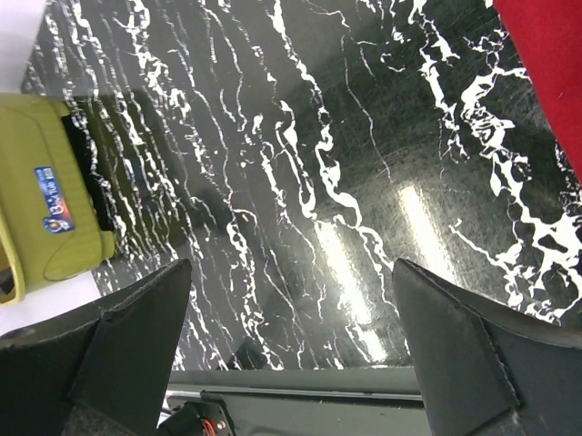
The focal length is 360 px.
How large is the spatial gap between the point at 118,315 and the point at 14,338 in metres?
0.023

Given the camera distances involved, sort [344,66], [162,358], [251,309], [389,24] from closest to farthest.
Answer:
[162,358] < [389,24] < [344,66] < [251,309]

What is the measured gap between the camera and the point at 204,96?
1.410 ft

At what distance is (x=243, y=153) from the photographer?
16.21 inches

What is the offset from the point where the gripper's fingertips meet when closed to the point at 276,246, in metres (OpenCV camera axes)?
(-0.019, 0.009, 0.265)

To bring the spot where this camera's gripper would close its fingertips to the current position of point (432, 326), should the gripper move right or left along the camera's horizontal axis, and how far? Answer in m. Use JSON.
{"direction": "right", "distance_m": 0.044}

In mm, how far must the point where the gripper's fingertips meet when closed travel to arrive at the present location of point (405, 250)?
193

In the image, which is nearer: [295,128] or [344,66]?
[344,66]

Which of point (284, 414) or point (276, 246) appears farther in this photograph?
point (284, 414)

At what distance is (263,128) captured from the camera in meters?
0.383

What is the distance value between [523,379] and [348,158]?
0.276 m

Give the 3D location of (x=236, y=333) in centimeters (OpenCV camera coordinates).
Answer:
(-8.3, 16.0, 50.9)

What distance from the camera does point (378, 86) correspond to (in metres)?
0.293

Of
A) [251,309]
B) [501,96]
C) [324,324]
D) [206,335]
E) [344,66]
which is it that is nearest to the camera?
[501,96]

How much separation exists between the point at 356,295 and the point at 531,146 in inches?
7.91

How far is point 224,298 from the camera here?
1.661 ft

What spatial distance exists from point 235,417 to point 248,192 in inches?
14.88

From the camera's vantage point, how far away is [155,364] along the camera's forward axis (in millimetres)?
112

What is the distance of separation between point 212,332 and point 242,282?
0.133 metres

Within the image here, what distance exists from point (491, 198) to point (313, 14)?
217 millimetres

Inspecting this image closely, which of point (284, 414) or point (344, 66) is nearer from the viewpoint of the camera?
point (344, 66)

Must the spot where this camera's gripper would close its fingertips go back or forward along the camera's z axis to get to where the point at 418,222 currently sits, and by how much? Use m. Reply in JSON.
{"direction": "forward", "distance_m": 0.151}

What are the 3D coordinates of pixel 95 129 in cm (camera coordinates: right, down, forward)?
(-35.7, -16.6, 63.1)

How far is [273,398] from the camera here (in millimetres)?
492

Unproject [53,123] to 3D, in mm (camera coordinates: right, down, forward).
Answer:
(-443, -182, 646)

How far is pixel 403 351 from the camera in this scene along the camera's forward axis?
34.2 cm

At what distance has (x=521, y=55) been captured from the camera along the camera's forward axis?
0.745 ft
